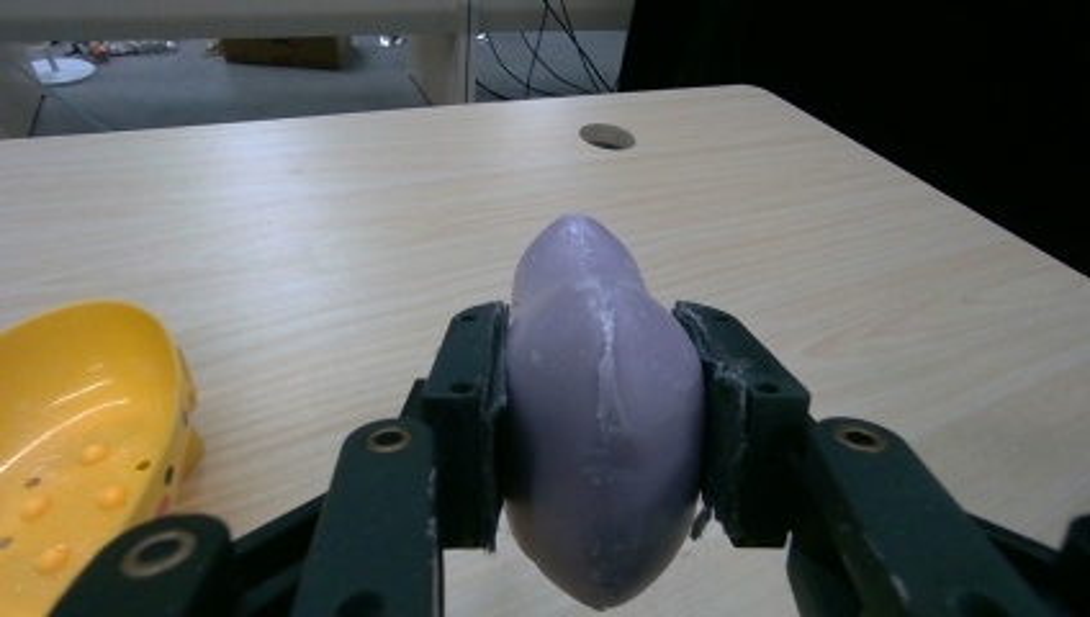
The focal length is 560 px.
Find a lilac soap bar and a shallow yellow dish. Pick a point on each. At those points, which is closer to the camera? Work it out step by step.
Lilac soap bar: at (600, 438), depth ≈ 7.1 cm
Shallow yellow dish: at (101, 440), depth ≈ 20.0 cm
Compare the depths: 7.1 < 20.0
Closer: lilac soap bar
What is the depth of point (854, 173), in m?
0.516
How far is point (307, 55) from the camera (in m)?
2.585
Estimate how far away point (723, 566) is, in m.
0.219
